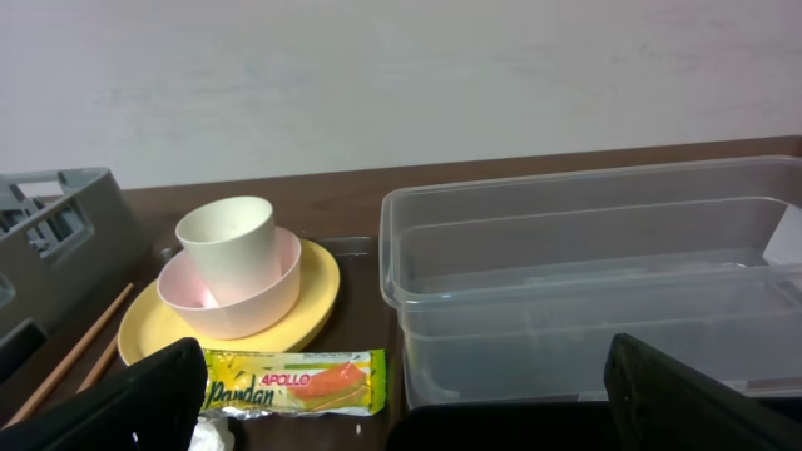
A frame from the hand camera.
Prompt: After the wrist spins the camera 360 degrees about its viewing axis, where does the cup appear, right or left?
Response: left

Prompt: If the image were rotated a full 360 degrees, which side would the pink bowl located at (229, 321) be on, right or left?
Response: left

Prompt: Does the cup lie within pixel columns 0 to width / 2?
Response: yes

